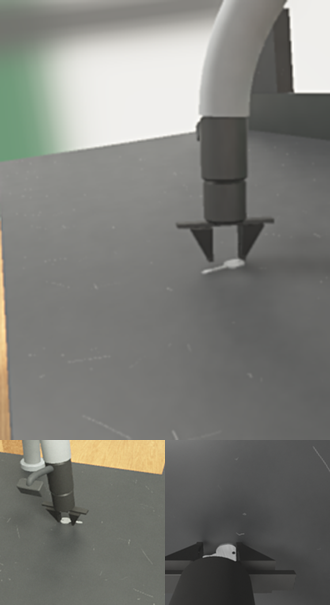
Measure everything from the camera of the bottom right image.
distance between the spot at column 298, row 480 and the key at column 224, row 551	10.5 centimeters
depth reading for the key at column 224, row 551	17.8 centimeters
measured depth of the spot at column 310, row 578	19.8 centimeters
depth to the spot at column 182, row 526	16.7 centimeters
